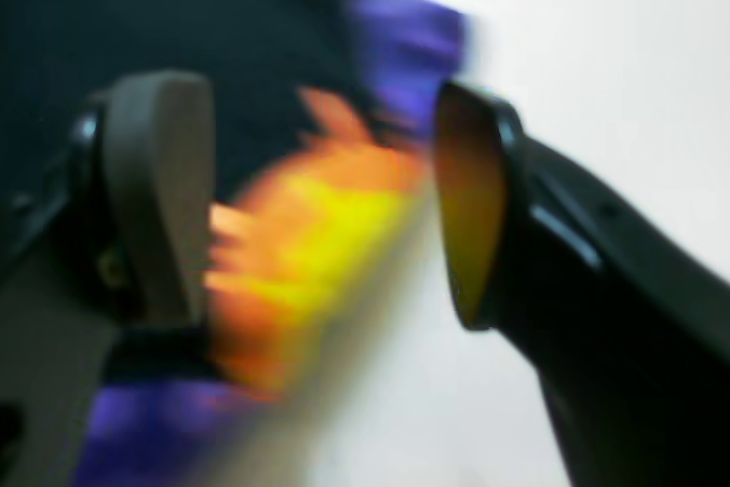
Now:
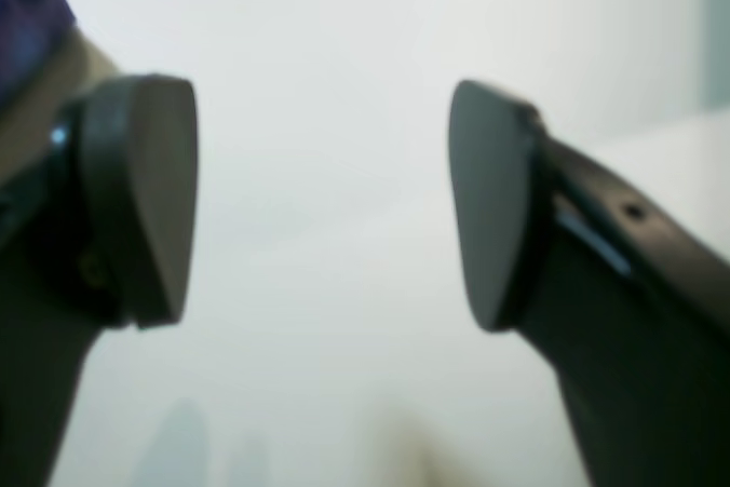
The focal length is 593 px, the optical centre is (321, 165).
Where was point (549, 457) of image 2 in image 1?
out of view
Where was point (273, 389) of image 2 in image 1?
out of view
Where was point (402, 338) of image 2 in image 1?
out of view
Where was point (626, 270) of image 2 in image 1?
on the gripper
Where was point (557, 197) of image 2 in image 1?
on the gripper
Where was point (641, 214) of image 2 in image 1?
on the gripper
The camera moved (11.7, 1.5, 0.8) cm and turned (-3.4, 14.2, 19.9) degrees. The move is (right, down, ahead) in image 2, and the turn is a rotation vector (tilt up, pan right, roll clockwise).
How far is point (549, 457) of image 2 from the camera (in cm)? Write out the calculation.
Same point in image 1: out of view, so can't triangulate
Depth by eye ~ 20.2 cm
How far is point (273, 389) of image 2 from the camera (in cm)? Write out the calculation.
Same point in image 1: out of view, so can't triangulate
Depth by eye ~ 19.5 cm
